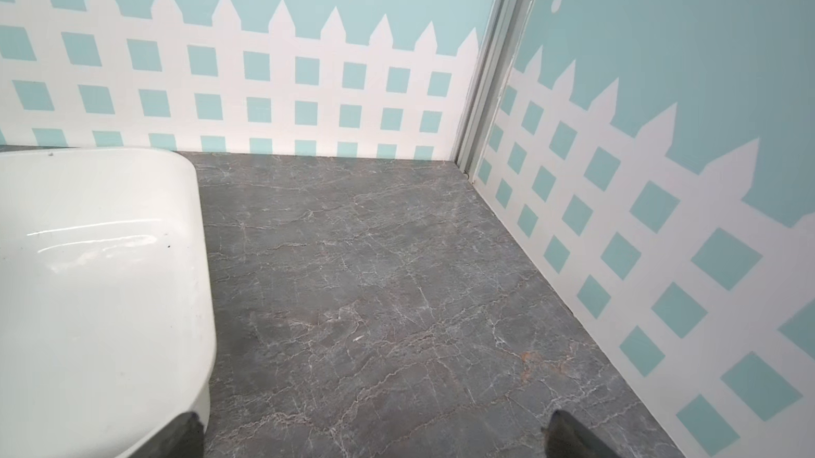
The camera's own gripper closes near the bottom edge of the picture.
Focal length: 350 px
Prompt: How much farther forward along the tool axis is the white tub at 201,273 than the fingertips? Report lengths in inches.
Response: 4.0in

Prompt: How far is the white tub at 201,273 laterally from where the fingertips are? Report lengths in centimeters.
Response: Left by 9.2cm

